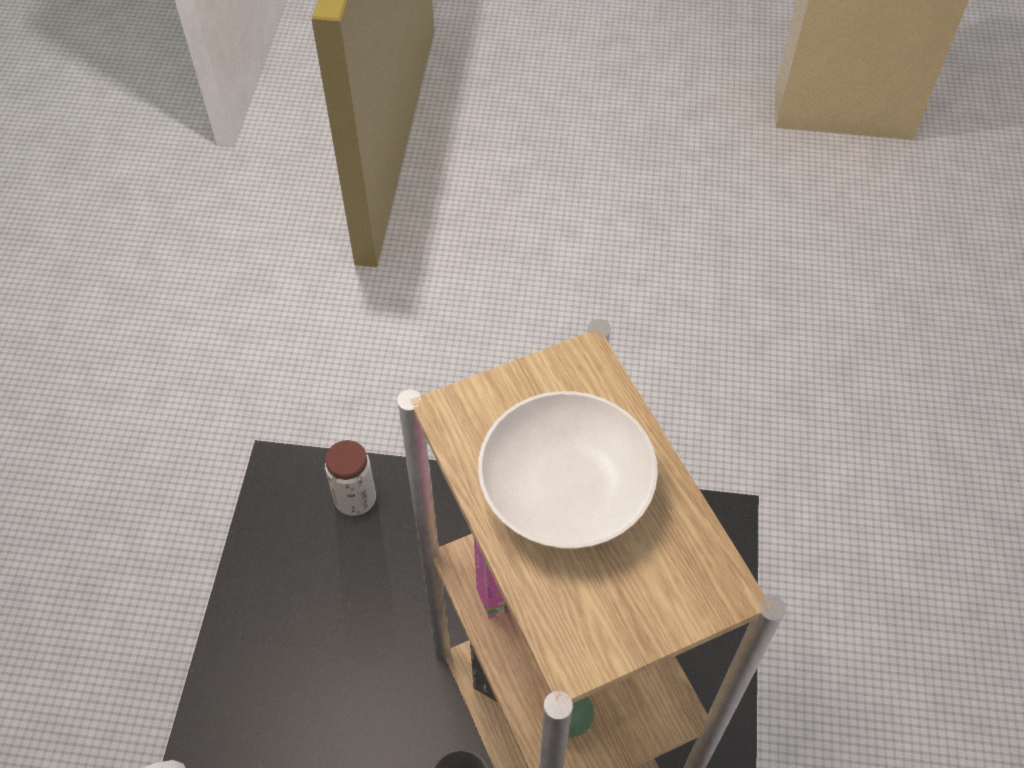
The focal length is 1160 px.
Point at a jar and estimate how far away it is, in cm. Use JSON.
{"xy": [350, 477], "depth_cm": 159.5}
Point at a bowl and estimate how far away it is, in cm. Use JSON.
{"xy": [567, 469], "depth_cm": 99.5}
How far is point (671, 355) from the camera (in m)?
2.77
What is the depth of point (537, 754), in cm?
117.6
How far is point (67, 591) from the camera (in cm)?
242.9
